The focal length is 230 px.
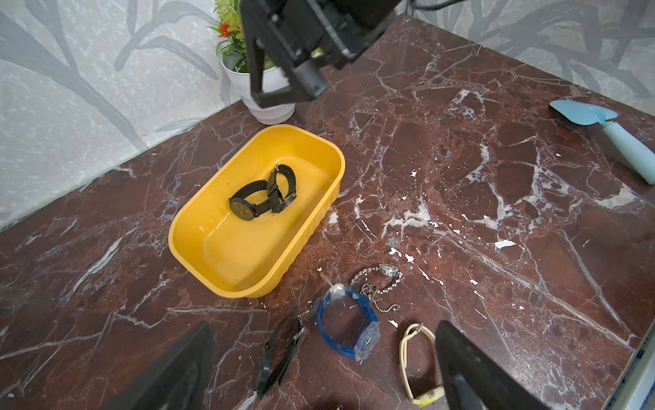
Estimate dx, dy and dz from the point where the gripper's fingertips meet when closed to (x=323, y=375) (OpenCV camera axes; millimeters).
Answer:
(-3, 135, 170)

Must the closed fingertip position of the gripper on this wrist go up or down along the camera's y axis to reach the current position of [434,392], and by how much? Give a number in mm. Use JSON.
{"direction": "down", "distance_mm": 121}

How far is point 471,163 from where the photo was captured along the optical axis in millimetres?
392

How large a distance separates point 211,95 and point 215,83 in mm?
27

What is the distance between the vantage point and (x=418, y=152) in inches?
16.33

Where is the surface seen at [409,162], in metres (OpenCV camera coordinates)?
(0.147, -0.068, 0.405)

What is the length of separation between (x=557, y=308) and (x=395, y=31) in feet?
2.185

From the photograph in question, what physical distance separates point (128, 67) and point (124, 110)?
0.079m

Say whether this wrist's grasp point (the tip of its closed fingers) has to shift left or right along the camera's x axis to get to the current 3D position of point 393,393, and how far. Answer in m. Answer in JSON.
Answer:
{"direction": "right", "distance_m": 0.074}

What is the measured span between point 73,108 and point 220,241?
1.163 feet

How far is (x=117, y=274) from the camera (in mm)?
345

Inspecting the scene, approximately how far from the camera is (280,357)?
276 mm

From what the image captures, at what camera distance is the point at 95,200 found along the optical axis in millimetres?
421

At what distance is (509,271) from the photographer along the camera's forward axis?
0.302m

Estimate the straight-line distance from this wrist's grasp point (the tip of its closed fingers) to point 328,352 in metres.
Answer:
0.215

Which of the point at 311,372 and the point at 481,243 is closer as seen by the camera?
the point at 311,372

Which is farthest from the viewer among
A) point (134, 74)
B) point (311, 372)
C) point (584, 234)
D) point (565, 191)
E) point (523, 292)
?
point (134, 74)

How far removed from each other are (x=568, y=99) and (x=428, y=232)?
1.349ft

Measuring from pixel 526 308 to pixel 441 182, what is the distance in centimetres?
18.9

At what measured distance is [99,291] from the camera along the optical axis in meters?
0.335

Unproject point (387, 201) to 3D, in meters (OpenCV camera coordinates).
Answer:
(0.099, -0.003, 0.369)

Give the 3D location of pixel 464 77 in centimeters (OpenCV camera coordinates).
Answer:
(30.7, -26.3, 50.9)

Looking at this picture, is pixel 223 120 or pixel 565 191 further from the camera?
pixel 223 120

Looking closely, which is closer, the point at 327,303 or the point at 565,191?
the point at 327,303

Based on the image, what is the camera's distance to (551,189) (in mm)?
355

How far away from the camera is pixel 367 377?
26.0cm

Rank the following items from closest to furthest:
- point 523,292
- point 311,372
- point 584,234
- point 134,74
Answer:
point 311,372
point 523,292
point 584,234
point 134,74
